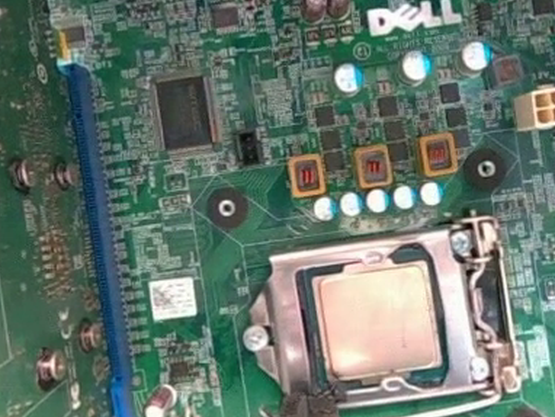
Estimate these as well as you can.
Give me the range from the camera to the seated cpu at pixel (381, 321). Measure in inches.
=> Around 6.4 in.
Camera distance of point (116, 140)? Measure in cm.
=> Around 16.6 cm.
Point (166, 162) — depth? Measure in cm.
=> Roughly 16.6 cm.
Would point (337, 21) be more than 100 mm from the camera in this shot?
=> yes
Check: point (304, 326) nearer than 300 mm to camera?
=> yes
